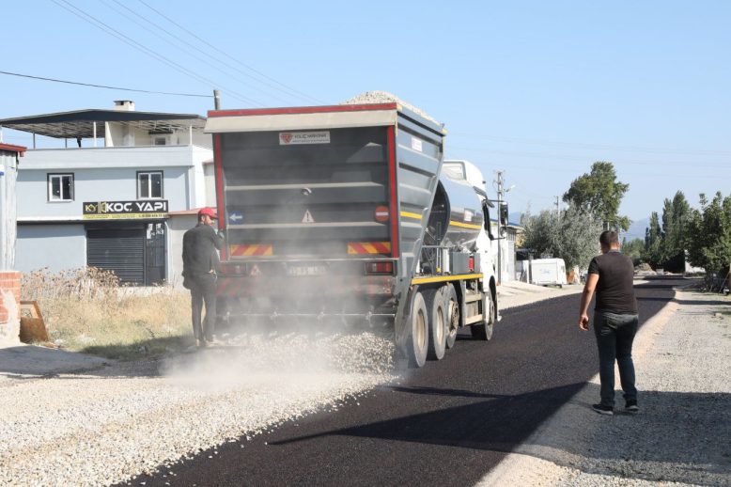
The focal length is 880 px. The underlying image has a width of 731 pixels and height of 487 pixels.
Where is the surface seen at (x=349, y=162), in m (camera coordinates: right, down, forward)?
(-0.20, -1.05, 11.36)

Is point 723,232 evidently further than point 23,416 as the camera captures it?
Yes

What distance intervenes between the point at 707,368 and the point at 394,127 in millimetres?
5824

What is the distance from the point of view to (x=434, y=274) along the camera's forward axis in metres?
13.1

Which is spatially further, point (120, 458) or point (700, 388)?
point (700, 388)

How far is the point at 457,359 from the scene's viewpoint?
13586mm

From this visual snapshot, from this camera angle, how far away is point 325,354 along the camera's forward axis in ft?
37.4

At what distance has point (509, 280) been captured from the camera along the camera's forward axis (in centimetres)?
6519

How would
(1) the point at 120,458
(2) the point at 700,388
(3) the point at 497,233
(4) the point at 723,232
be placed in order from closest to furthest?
(1) the point at 120,458, (2) the point at 700,388, (3) the point at 497,233, (4) the point at 723,232

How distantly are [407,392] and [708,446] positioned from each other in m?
3.60

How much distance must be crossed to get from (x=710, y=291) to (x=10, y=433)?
4672 cm

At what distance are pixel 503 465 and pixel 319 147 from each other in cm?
596

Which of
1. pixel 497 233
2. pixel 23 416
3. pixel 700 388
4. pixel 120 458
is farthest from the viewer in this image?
pixel 497 233

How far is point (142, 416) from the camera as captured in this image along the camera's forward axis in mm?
8359

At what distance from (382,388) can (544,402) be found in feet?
6.29

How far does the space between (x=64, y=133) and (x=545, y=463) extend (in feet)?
176

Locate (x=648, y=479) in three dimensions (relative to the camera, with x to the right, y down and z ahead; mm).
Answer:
(1998, 1667, 6180)

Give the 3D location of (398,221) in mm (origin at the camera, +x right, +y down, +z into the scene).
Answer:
(429, -284, 11266)

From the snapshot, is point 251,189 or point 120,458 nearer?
point 120,458

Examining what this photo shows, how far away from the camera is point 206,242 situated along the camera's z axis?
11617 millimetres

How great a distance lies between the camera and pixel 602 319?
9.06 metres

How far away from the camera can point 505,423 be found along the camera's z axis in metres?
8.16

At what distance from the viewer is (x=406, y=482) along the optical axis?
5.99m
